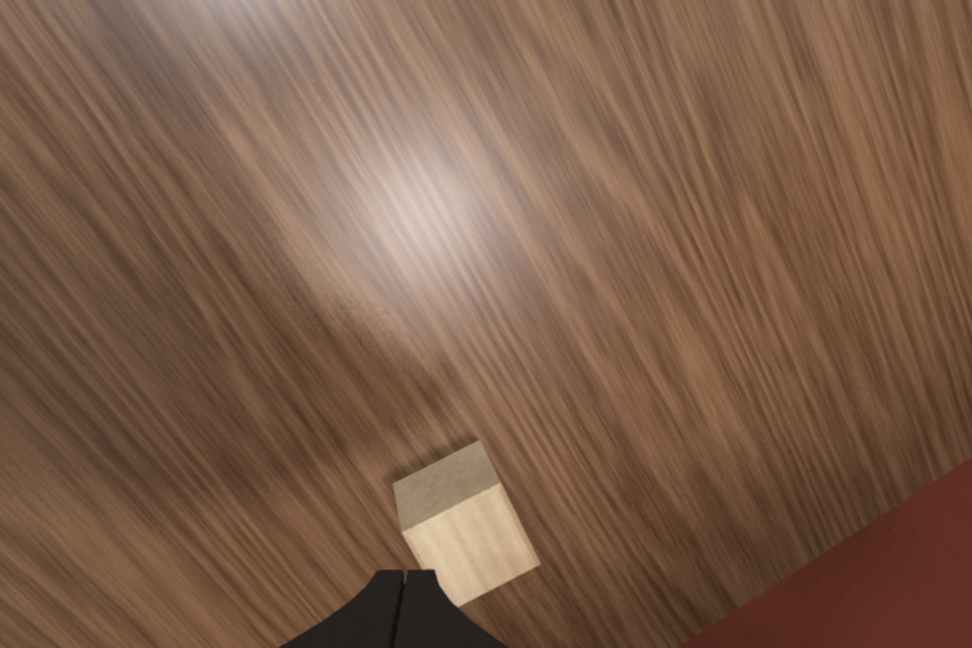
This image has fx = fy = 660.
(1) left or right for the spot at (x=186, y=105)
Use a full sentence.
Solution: The spot at (x=186, y=105) is positioned to the gripper's left.
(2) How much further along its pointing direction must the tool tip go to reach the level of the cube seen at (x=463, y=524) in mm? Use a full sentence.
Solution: Projected onto the approach axis, the distance from the fingertips to the cube seen at (x=463, y=524) comes to 45 millimetres.
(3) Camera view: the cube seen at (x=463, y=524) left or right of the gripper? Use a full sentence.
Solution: To center on the cube seen at (x=463, y=524), the arm must translate right.
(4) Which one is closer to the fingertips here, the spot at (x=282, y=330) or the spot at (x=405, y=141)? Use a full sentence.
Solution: Measured against the spot at (x=282, y=330) and the spot at (x=405, y=141), the gripper tips sit closer to the spot at (x=282, y=330).
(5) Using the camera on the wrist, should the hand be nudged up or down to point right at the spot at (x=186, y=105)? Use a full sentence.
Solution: In the camera picture, the jaws need to travel toward the spot at (x=186, y=105) by going up.
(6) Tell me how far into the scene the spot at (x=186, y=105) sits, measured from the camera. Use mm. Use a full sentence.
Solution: The spot at (x=186, y=105) lies at roughly 156 millimetres from the camera.
